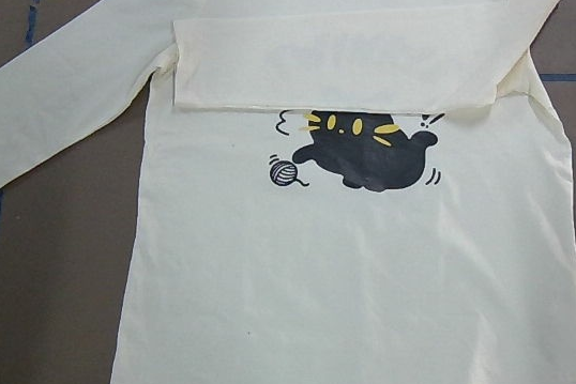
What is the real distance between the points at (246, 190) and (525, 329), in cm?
34.2
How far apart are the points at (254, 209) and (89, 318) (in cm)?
20.7
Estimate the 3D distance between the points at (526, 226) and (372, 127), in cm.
20.8
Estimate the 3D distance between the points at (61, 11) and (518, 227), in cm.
61.6
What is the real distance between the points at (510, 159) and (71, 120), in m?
0.51
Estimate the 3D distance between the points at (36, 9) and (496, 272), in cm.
64.4
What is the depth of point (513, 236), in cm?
82.9
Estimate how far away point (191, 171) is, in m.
0.85
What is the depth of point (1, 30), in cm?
91.8
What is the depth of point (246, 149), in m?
0.86
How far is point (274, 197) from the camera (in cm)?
84.4
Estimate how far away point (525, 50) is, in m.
0.89
